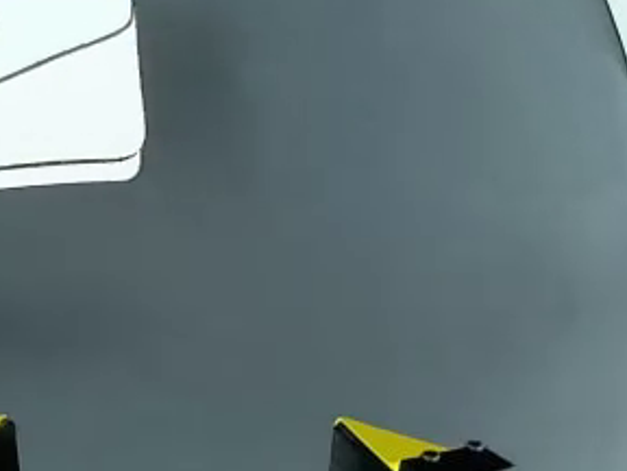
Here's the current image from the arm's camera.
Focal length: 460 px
Check which of the spot at pixel (358, 339) and the spot at pixel (42, 378) is farther from the camera. -> The spot at pixel (358, 339).
I'd like the distance from the camera to the spot at pixel (364, 33). Answer in millimeters. -> 381mm.
From this vantage point, how far off is the spot at pixel (305, 129)? Answer in millimeters. -> 349mm.
Determine the distance from the spot at pixel (40, 408) to the spot at pixel (469, 70). Answer in millimeters. -> 478mm.
Say the depth of the spot at pixel (469, 70). Answer in millimeters. -> 428mm.
Give me the depth of the spot at pixel (462, 352). Answer in millimeters. -> 398mm.
does the spot at pixel (40, 408) sit further than 350mm away from the lens
Answer yes or no. -> No.
If I drew a straight line from the spot at pixel (358, 339) to the spot at pixel (364, 33), how long would it be? Answer in millimeters. -> 256mm.
